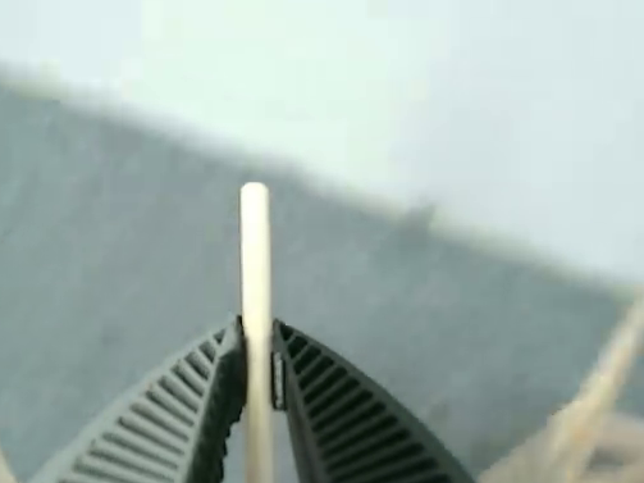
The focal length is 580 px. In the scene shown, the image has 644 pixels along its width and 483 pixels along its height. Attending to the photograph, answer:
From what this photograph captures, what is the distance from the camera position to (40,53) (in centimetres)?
46.6

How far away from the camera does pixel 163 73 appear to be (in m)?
0.45

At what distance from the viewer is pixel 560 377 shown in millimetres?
434

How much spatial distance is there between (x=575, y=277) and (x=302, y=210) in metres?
0.23

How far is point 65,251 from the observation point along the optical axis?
41.1 cm

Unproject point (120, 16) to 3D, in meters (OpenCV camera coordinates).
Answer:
(-0.145, -0.162, 0.423)

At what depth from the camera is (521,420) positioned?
40.3cm

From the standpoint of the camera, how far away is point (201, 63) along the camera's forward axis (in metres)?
0.44

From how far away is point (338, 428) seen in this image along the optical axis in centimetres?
9.6

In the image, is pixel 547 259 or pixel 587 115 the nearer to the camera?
pixel 587 115

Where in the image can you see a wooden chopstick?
(252, 245)

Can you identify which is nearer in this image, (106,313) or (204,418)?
(204,418)

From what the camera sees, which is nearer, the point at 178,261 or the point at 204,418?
the point at 204,418

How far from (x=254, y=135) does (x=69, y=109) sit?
165mm

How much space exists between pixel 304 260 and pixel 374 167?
9.4 cm

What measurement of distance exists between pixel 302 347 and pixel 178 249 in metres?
0.33

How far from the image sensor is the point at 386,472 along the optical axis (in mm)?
86

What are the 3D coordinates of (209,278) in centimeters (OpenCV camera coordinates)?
(-8.3, 2.7, 42.2)
